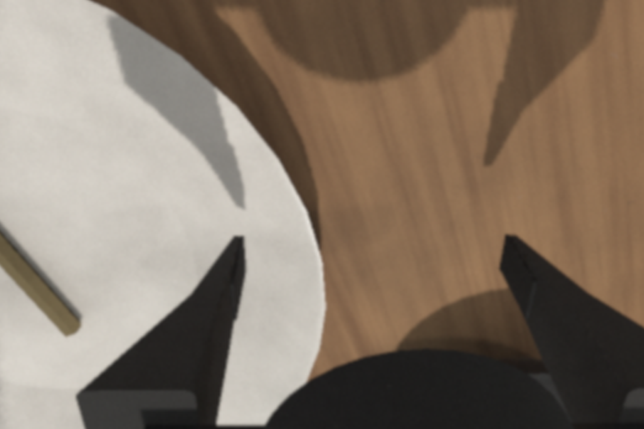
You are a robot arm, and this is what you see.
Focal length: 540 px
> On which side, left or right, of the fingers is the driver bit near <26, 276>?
Left
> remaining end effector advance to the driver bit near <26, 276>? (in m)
0.025 metres
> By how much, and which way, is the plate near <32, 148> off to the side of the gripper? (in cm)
Left by 12.1 centimetres
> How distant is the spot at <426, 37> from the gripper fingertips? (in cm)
7.3 centimetres
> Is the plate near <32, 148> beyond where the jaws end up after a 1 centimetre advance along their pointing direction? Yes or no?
Yes
